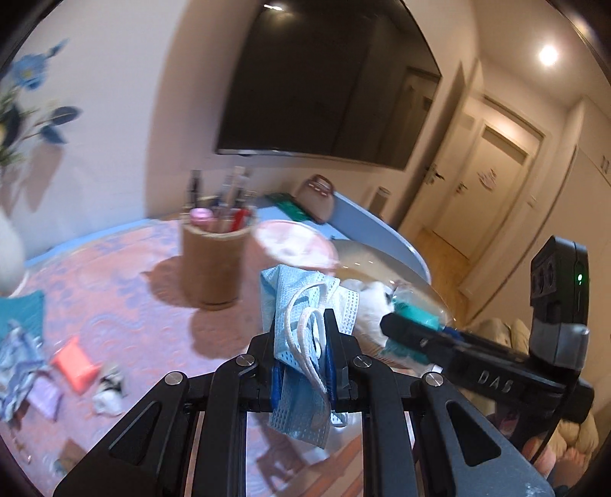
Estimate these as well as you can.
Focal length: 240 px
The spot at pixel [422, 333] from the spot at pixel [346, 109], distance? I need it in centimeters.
51.4 centimeters
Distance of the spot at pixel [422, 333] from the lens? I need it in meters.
0.127 meters
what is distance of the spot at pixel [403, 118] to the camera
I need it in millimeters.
683 millimeters
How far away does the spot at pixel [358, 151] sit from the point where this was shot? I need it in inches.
24.3 inches
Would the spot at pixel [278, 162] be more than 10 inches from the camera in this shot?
Yes
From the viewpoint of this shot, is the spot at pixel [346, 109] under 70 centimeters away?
Yes
